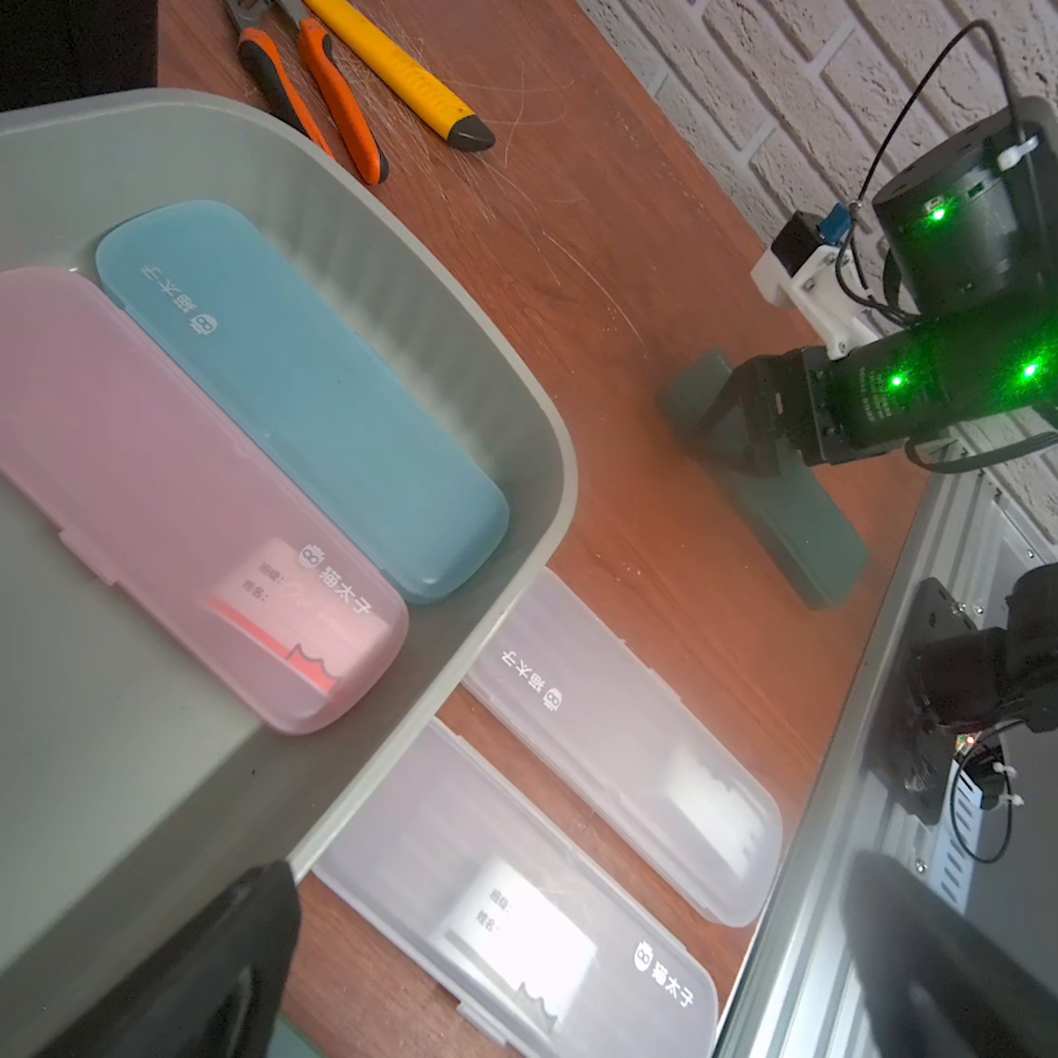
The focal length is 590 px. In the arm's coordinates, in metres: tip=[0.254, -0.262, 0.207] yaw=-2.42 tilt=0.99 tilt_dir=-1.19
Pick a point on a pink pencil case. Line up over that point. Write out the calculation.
Pink pencil case: at (137, 487)
Spot straight below the gripper: (366, 859)
Offset right in the image: about -0.113 m
Offset up in the image: about 0.130 m
Image right, in the arm's axes = (cos(yaw), sin(yaw)) = (cos(-2.42), sin(-2.42)) = (-0.751, -0.661)
Image up, in the arm's axes = (-sin(yaw), cos(yaw)) = (0.661, -0.751)
Move = offset right * image right + offset up * image up = -0.113 * (-0.751, -0.661) + 0.130 * (0.661, -0.751) = (0.171, -0.023) m
Goal = tip + move = (0.254, -0.262) + (0.171, -0.023) = (0.425, -0.285) m
Distance to move = sqrt(0.171^2 + (-0.023)^2) = 0.173 m
Already lined up (within 0.02 m)? 0.173 >= 0.02, so no
